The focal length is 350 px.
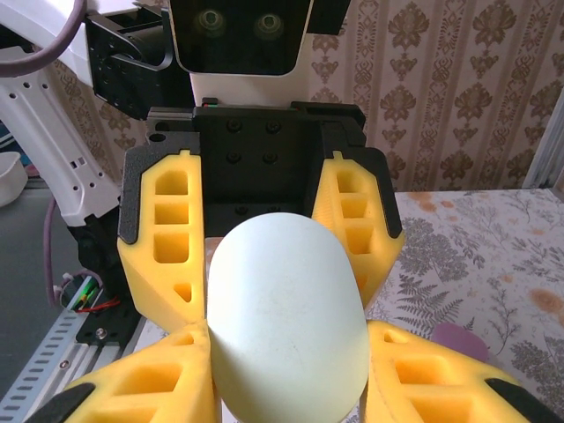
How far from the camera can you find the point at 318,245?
9.6 cm

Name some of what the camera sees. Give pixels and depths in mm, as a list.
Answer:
- case (286, 317): 83 mm

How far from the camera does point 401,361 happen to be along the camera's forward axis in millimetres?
70

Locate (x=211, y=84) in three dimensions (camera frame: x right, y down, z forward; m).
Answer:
(-0.030, -0.053, 0.142)

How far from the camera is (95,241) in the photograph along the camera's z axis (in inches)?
16.41

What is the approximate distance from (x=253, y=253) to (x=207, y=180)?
0.072m

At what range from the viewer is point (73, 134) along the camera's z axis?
378 mm

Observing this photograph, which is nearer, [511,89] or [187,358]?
[187,358]

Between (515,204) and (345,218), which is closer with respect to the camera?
(345,218)

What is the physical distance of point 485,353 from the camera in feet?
1.246

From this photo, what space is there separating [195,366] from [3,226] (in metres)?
0.808

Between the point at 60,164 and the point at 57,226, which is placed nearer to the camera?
the point at 60,164

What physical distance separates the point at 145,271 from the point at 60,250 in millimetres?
623

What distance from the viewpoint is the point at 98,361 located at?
42.6cm

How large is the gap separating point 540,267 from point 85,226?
63.0 cm

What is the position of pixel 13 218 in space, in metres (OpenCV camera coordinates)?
(-0.551, 0.016, 0.691)

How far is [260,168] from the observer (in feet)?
0.508

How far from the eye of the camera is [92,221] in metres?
0.403
